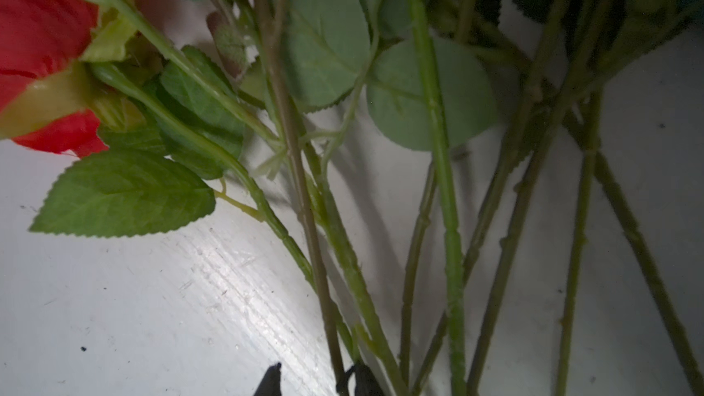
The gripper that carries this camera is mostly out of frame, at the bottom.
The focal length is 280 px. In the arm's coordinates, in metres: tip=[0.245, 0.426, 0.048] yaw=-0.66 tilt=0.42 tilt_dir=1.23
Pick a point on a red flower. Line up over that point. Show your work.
Red flower: at (5, 28)
Going straight down, the gripper lands at: (325, 332)
Gap right in the image ≈ -0.088 m
Gap up in the image ≈ 0.103 m
Image right, in the arm's axes = (cos(yaw), sin(yaw)) = (cos(-0.66), sin(-0.66)) = (0.790, -0.613)
Image up, in the arm's axes = (-sin(yaw), cos(yaw)) = (0.613, 0.790)
Move = gap right · image right + gap up · image up = -0.088 · (0.790, -0.613) + 0.103 · (0.613, 0.790) = (-0.006, 0.135) m
Target = tip + move = (0.245, 0.426) + (-0.006, 0.135) = (0.239, 0.561) m
Distance to move = √((-0.006)² + 0.135²) = 0.135 m
Lined up before moving (within 0.02 m)? 0.135 ≥ 0.02, so no
